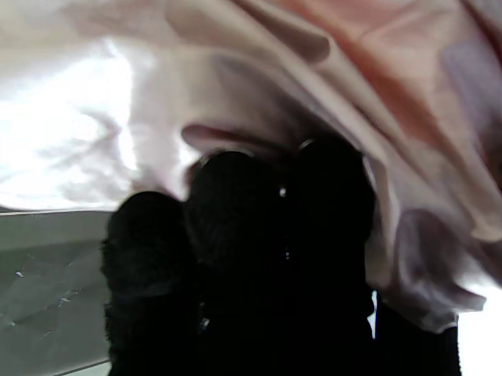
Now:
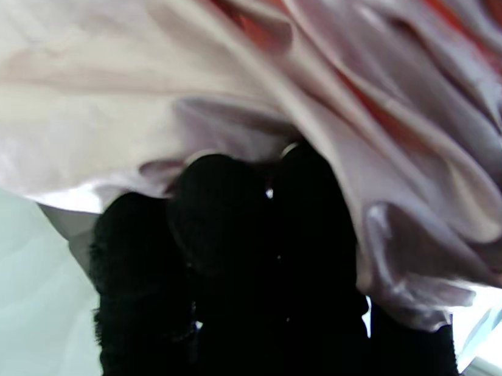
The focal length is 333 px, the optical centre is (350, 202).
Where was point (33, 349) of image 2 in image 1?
out of view
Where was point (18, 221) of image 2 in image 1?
out of view
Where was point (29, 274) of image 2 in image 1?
out of view
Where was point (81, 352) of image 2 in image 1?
out of view
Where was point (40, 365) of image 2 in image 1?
out of view
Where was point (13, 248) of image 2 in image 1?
out of view
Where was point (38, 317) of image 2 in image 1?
out of view
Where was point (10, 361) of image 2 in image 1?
out of view
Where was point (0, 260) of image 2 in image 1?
out of view
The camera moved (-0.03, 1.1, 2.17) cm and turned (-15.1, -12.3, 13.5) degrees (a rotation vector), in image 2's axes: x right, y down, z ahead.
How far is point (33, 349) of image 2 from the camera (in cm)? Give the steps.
Same point in image 1: out of view, so can't triangulate
Estimated depth: about 39.7 cm
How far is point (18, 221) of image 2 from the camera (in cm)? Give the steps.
Same point in image 1: out of view, so can't triangulate
Estimated depth: about 37.3 cm
